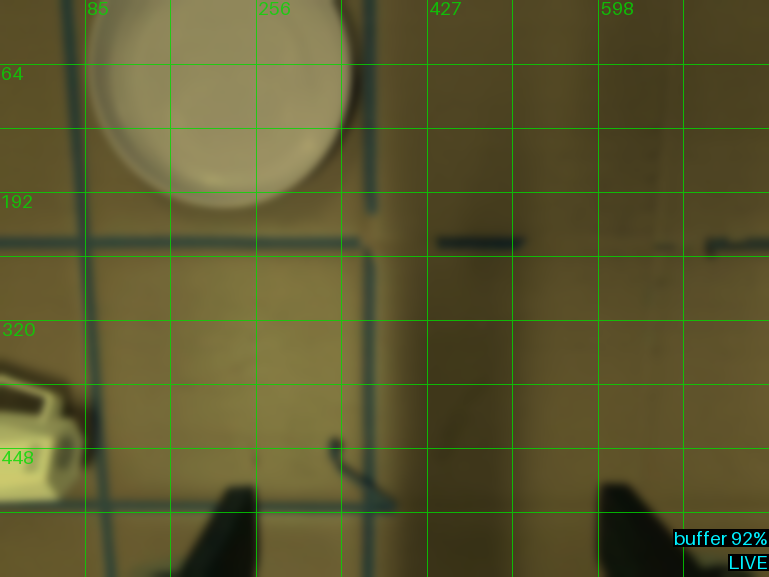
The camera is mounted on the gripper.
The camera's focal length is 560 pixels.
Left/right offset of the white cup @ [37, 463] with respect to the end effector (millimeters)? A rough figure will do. Left 287 mm
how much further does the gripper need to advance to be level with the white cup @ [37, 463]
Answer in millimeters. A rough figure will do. ~264 mm
